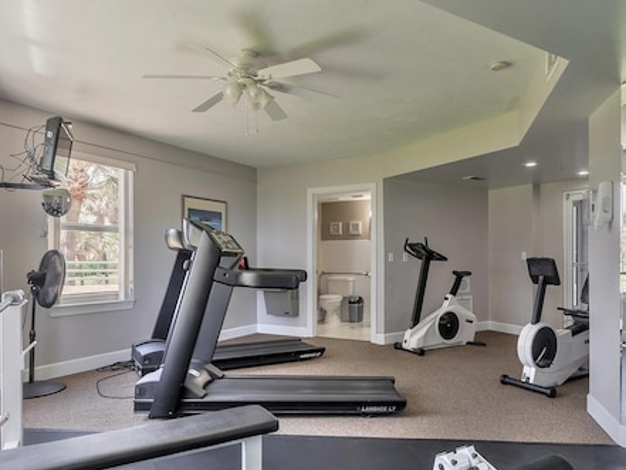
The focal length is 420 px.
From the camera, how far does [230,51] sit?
280cm

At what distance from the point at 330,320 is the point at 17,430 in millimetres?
5684

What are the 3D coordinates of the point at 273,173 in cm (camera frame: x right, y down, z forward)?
(-55, -87, 619)

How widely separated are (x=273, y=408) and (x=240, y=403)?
0.23 meters

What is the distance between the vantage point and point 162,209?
5036 millimetres

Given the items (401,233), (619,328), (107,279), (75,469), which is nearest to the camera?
(75,469)

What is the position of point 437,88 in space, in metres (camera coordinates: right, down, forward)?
(0.98, -1.13, 3.24)

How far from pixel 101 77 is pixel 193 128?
1.22 m

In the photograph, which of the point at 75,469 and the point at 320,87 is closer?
the point at 75,469

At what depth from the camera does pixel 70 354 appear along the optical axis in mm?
4186

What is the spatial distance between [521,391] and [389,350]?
5.97ft

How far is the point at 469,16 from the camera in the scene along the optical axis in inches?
72.8

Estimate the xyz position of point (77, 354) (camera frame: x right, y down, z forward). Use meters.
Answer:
(-2.26, 1.17, 4.23)

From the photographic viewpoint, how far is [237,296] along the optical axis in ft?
19.4

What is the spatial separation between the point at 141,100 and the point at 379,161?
9.20ft

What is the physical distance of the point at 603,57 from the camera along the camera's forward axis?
7.02 ft

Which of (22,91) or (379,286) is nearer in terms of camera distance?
(22,91)

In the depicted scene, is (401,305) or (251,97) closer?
(251,97)

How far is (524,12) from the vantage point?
179 centimetres

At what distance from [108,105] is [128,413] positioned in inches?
101

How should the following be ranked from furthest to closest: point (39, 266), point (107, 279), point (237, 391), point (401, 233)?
point (401, 233) → point (107, 279) → point (39, 266) → point (237, 391)

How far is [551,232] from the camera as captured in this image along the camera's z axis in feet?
18.0

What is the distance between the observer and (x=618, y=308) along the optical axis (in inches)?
99.8
